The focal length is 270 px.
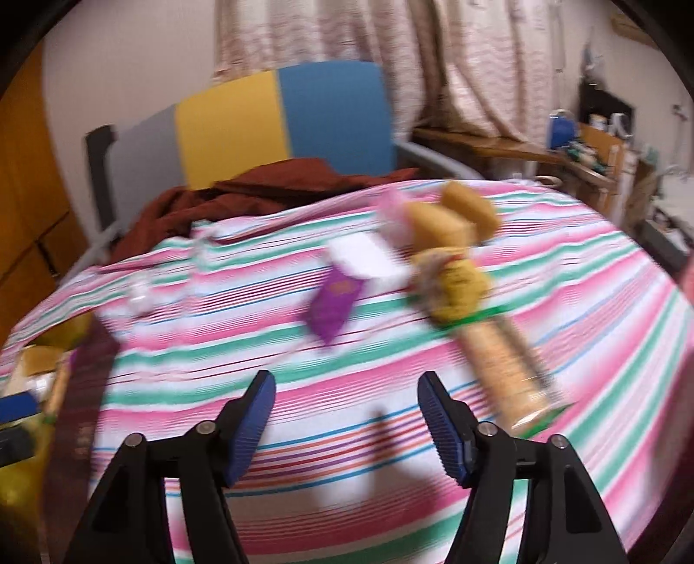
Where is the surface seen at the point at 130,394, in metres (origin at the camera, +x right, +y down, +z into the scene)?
(-0.191, 0.081, 0.169)

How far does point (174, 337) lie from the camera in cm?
21.8

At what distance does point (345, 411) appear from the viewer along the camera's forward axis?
162 millimetres

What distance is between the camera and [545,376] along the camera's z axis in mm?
136

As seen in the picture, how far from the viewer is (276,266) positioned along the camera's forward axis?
294 mm

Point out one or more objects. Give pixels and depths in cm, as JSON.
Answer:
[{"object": "cracker pack", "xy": [507, 369], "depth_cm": 14.9}]

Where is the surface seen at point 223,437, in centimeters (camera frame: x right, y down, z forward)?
(-3.8, 4.2, 7.0)

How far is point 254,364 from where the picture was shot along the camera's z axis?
0.643ft

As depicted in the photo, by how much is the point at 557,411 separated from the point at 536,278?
0.169 meters

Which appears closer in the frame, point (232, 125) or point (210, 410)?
point (210, 410)

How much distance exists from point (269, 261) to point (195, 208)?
11.97 inches

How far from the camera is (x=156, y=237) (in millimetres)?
450

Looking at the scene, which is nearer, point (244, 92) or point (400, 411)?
point (400, 411)

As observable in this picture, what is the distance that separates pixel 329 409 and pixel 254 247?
0.238 m

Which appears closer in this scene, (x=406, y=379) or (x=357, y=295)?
(x=406, y=379)

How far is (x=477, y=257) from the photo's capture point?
0.273m

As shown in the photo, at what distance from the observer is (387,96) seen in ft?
2.705

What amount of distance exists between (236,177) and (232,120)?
415 millimetres
